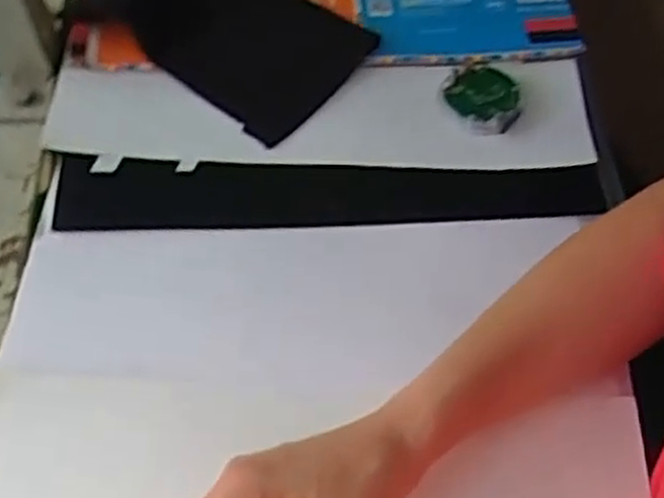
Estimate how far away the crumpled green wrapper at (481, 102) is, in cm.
55.7
